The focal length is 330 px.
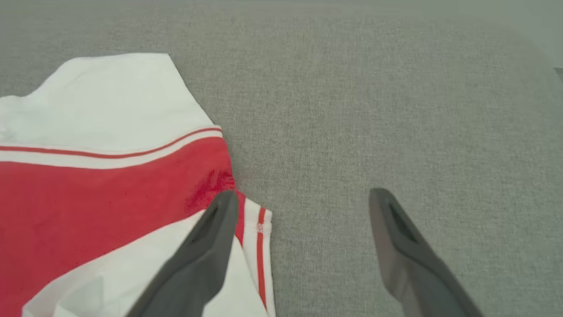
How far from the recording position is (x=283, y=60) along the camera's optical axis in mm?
285

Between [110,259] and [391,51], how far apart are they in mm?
267

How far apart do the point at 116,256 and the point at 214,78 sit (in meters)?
0.151

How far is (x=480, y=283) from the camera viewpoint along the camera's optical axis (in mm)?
192

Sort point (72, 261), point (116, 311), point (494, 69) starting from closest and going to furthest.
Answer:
1. point (116, 311)
2. point (72, 261)
3. point (494, 69)

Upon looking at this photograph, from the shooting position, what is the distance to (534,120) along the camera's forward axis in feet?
0.861

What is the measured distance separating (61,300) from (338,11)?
32.1 centimetres

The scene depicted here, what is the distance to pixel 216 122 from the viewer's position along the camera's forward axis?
24.7 centimetres

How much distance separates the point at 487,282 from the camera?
19.3 centimetres

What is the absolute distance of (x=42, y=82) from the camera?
268 mm

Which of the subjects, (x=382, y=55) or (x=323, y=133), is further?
(x=382, y=55)

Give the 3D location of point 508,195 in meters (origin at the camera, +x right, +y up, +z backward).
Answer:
(0.156, -0.025, -0.223)

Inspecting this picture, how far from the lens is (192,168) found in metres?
0.209

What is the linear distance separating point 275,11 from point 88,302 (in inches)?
11.35

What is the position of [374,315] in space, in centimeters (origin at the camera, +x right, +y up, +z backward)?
(5.2, -8.8, -18.3)

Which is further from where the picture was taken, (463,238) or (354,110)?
(354,110)

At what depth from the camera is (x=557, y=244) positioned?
0.205 meters

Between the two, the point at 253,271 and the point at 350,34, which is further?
the point at 350,34

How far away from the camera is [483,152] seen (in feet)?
0.790

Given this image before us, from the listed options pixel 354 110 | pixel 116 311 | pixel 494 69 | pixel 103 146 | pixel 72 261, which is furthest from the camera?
pixel 494 69

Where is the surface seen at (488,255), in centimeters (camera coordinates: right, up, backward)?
(12.9, -6.0, -20.1)

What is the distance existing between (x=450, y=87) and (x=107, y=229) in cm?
27.4

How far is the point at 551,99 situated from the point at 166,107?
1.045ft
